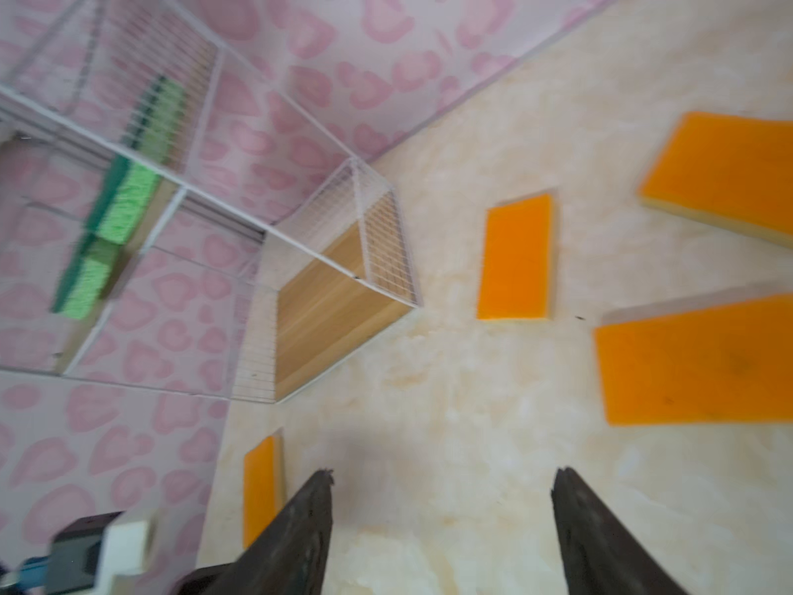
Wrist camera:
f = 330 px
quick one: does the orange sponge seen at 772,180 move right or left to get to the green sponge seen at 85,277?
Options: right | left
left
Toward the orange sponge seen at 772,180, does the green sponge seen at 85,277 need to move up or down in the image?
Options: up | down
up
